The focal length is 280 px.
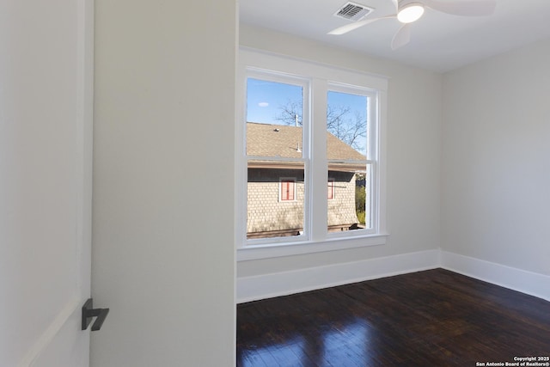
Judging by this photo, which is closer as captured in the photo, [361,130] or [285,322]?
[285,322]

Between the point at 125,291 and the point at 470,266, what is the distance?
14.1 ft

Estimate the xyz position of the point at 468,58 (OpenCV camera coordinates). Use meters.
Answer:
(2.49, -1.61, 3.62)

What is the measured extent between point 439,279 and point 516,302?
0.79 meters

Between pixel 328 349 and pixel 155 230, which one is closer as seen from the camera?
pixel 155 230

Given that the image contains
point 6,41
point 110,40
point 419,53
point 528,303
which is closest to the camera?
point 6,41

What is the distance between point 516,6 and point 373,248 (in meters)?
2.84

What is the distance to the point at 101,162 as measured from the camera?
0.93m

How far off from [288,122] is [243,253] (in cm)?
157

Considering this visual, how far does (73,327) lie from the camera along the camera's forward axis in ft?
2.59

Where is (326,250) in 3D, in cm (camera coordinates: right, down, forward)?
(62, 81, 339)

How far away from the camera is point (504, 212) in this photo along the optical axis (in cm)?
346

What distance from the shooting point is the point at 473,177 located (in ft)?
12.5

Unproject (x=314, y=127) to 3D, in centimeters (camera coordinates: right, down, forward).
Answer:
(46, -66, 332)

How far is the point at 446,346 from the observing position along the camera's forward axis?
2.15m

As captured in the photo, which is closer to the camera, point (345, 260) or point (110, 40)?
point (110, 40)

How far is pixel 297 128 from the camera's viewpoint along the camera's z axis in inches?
131

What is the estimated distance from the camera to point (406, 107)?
12.8ft

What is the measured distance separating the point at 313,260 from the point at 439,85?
3.19 m

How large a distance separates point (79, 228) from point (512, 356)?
2.82 metres

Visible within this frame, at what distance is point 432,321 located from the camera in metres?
2.53

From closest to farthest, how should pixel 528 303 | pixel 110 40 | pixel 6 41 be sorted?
pixel 6 41, pixel 110 40, pixel 528 303

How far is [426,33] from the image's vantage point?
3.02 metres
